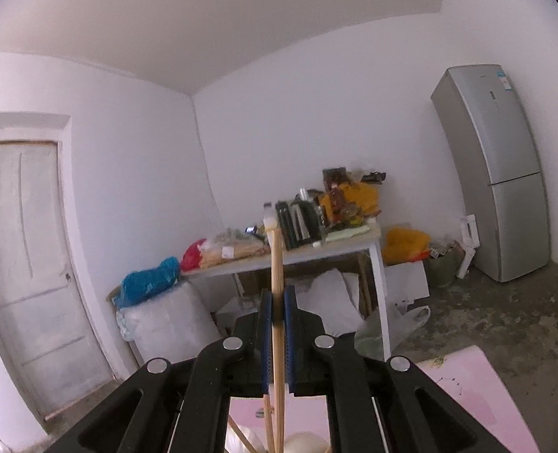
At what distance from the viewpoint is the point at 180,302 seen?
1.077 metres

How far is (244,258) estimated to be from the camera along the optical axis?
1.215 meters

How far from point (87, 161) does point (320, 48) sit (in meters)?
2.440

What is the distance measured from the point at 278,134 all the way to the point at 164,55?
1565mm

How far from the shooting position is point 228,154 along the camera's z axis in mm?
2609

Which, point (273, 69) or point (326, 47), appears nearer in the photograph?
point (326, 47)

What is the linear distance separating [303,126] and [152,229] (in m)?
1.680

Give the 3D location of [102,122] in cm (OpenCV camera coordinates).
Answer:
(-149.7, -91.0, 154.9)

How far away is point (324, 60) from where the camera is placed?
208.1 cm

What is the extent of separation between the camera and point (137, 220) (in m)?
1.739

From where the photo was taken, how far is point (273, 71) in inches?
90.99

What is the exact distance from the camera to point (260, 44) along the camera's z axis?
85.23 inches

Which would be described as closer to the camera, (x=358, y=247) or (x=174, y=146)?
(x=358, y=247)

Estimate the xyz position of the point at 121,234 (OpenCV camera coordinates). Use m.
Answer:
(-1.181, 0.052, 1.571)

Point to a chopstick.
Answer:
[277,275]

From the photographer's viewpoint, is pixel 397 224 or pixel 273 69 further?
pixel 273 69

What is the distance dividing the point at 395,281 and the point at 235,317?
1.151 metres

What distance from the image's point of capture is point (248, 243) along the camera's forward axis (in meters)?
1.261
